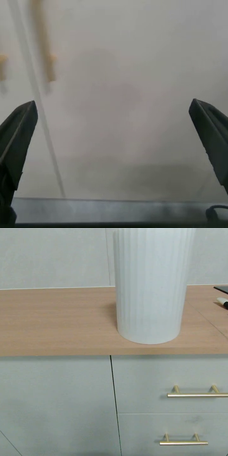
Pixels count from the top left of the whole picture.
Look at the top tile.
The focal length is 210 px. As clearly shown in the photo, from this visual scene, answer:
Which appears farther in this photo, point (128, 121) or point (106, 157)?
point (106, 157)

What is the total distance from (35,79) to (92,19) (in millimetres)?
139

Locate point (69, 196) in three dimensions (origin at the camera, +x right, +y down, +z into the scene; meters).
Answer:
(-0.143, 0.266, 0.643)

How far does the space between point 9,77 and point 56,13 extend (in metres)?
0.140

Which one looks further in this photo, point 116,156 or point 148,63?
point 116,156

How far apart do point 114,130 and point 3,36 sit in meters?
0.267

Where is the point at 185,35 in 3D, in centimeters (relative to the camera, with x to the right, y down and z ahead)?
(10.4, -11.5, 30.5)

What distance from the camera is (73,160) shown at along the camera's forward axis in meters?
0.507

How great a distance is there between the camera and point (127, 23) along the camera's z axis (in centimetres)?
28.8

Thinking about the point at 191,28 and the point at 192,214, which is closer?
the point at 191,28

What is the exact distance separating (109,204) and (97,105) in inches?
21.37

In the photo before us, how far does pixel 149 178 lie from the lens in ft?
1.892

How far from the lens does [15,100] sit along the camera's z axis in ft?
1.215

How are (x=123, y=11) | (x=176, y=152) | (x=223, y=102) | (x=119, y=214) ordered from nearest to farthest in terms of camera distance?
(x=123, y=11) < (x=223, y=102) < (x=176, y=152) < (x=119, y=214)

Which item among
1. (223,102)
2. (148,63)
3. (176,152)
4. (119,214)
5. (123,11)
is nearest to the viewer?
(123,11)

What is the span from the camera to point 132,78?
0.351 m

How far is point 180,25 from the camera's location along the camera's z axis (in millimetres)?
296

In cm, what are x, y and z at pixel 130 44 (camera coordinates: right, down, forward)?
(2.5, -10.4, 31.0)

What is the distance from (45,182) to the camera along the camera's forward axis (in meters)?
0.579

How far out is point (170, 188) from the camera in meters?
0.620

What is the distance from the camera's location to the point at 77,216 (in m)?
0.751

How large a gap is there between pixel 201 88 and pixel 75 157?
0.318 meters

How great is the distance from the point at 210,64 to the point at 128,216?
24.77 inches
